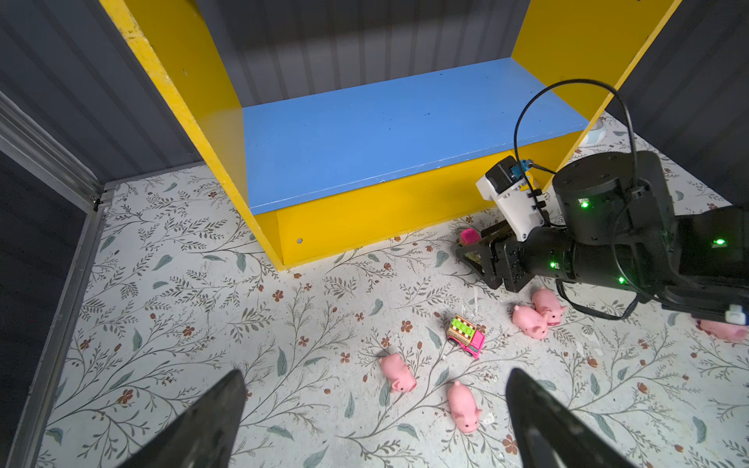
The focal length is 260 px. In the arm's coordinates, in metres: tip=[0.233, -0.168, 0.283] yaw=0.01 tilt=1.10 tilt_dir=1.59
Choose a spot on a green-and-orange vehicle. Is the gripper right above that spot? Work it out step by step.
Green-and-orange vehicle: pixel (464, 337)
Going straight down, the gripper lands at: (377, 423)
Error right in the image ≈ 0.112 m
Error up in the image ≈ 0.083 m
Image right, in the arm's axes = (cos(yaw), sin(yaw)) = (cos(0.01), sin(0.01)) = (1.000, 0.010)
Image up, in the arm's axes = (-sin(yaw), cos(yaw)) = (-0.010, 1.000)
Move = error right · image right + error up · image up = 0.112 · (1.000, 0.010) + 0.083 · (-0.010, 1.000) = (0.111, 0.084) m
New position = tip + move = (0.233, -0.168) + (0.111, 0.084) = (0.344, -0.084) m
Length of the move = √(0.111² + 0.084²) = 0.139 m
Lined up (within 0.02 m)? 0.139 ≥ 0.02, so no
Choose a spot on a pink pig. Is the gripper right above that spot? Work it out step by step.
Pink pig: pixel (396, 371)
Going straight down, the gripper lands at: (377, 423)
Error right in the image ≈ 0.024 m
Error up in the image ≈ 0.048 m
Image right, in the arm's axes = (cos(yaw), sin(yaw)) = (cos(0.01), sin(0.01)) = (1.000, 0.010)
Image up, in the arm's axes = (-sin(yaw), cos(yaw)) = (-0.010, 1.000)
Move = error right · image right + error up · image up = 0.024 · (1.000, 0.010) + 0.048 · (-0.010, 1.000) = (0.024, 0.048) m
New position = tip + move = (0.233, -0.168) + (0.024, 0.048) = (0.257, -0.120) m
Length of the move = √(0.024² + 0.048²) = 0.054 m
Lined up (within 0.02 m)? 0.054 ≥ 0.02, so no
